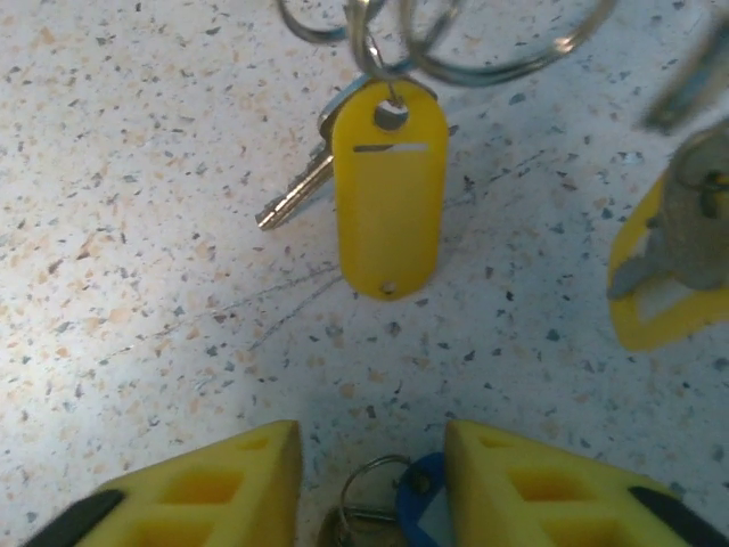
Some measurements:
[request] In the wrist camera image, does the gripper need to move up or down to point straight at the blue tag at pixel (x=424, y=515)?
[reply] down
[request] How much space is there between your fingertips and the yellow tag at pixel (x=388, y=171)? Answer in meters.
[reply] 0.056
[request] Is the blue tag at pixel (x=424, y=515) on the gripper's right or left side?
[reply] right
